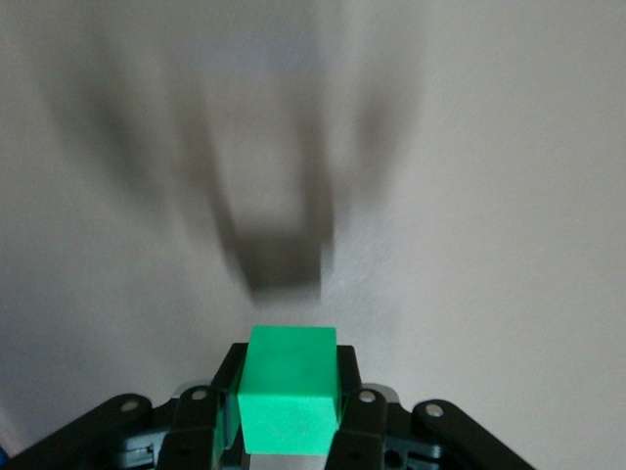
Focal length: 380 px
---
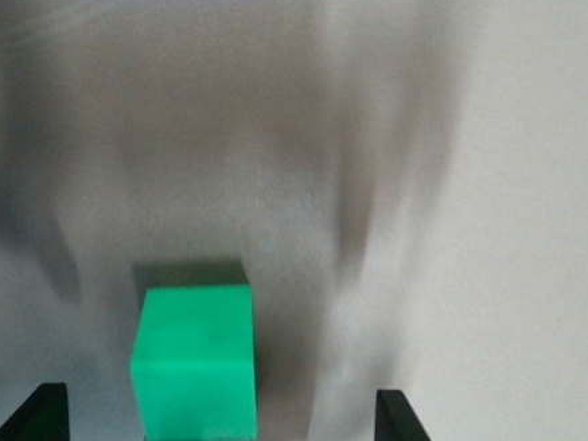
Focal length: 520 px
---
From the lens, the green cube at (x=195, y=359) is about 14.4 centimetres away.
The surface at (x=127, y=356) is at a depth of 19.1 centimetres.
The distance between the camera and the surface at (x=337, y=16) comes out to 13.2 centimetres.
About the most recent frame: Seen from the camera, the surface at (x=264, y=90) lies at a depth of 14.1 centimetres.
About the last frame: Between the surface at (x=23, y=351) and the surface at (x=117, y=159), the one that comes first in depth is the surface at (x=117, y=159).
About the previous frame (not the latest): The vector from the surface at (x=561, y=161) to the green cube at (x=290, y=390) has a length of 14.3 centimetres.
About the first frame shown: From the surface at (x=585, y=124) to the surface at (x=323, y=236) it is 11.7 centimetres.
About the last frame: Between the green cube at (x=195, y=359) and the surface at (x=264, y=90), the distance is 7.6 centimetres.
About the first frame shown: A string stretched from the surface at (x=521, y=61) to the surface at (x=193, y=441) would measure 16.3 centimetres.
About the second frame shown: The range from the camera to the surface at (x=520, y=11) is 13.4 centimetres.
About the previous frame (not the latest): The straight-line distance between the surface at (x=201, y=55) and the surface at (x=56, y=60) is 5.4 centimetres.
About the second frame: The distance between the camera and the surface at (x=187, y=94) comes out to 14.0 centimetres.
